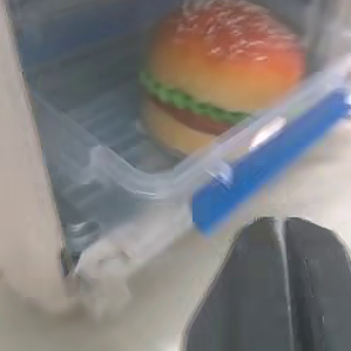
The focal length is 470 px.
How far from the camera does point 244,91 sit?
254 mm

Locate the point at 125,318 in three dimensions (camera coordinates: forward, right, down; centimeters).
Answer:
(23.9, -2.5, 7.3)

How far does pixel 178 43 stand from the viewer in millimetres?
263

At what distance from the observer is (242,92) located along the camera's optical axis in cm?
25.4

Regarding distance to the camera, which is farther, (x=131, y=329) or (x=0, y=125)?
(x=131, y=329)

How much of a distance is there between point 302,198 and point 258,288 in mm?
251

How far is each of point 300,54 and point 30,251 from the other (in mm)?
185

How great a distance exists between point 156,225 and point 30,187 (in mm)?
63

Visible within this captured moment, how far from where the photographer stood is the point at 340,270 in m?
0.07

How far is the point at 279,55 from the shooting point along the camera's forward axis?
25.8 centimetres

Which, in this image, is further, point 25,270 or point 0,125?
point 25,270

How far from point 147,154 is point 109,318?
0.329ft

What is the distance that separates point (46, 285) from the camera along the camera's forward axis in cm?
22.4

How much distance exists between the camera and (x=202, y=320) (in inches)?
2.60

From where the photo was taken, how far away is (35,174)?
179 millimetres

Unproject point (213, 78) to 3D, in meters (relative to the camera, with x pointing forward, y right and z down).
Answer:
(0.255, 0.021, -0.053)
